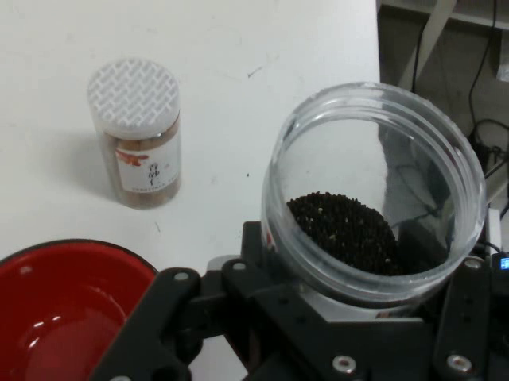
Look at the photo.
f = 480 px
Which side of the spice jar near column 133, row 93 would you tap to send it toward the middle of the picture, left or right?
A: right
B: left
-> B
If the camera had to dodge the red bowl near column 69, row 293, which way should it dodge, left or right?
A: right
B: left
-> A
